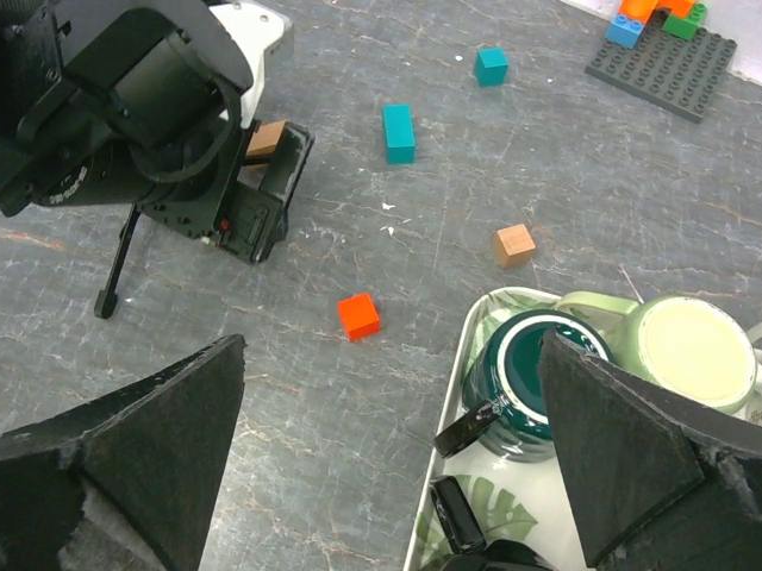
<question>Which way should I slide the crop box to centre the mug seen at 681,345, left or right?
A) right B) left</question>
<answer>A</answer>
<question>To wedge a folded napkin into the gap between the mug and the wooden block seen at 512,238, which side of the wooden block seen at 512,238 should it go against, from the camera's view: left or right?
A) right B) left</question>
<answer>A</answer>
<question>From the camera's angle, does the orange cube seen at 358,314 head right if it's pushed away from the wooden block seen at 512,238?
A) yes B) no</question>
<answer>B</answer>
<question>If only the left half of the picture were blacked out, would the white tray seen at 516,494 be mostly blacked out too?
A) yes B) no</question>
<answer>B</answer>
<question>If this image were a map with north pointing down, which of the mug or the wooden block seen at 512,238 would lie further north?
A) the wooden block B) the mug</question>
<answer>B</answer>
